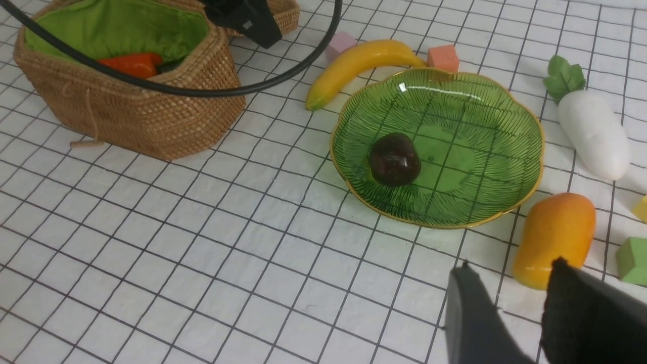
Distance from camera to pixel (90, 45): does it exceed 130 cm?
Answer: No.
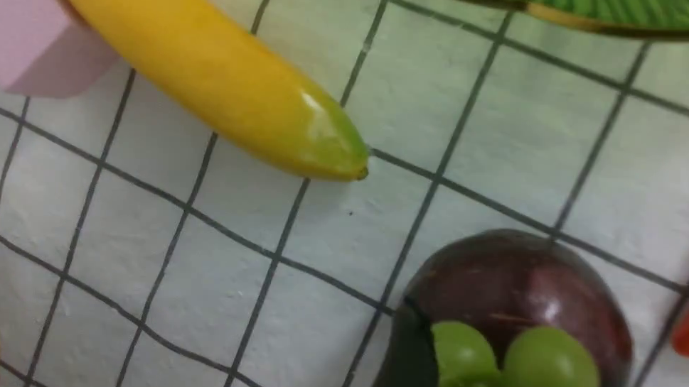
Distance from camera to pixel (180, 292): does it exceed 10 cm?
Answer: Yes.
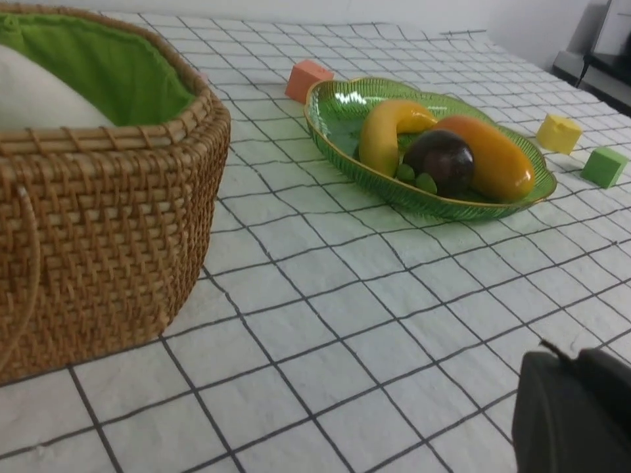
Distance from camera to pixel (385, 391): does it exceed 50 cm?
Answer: No.
